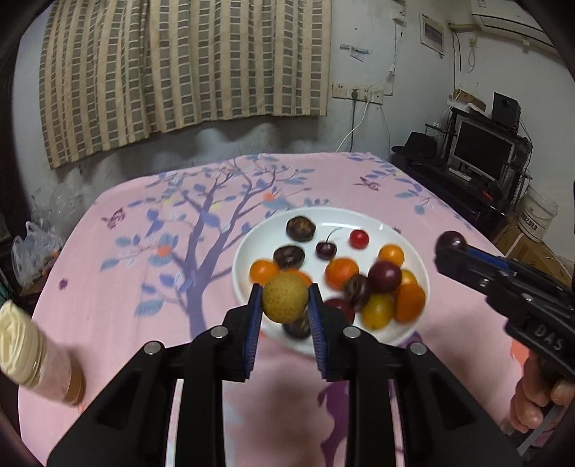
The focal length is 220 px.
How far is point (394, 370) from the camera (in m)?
0.062
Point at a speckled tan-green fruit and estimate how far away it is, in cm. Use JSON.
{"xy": [284, 297], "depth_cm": 10.7}
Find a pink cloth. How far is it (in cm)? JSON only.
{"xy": [136, 273], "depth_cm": 27.9}
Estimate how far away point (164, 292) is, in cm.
25.9
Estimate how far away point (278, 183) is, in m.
0.494
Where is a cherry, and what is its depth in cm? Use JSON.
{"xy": [358, 237], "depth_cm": 32.0}
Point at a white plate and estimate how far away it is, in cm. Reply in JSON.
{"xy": [268, 235], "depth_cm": 32.9}
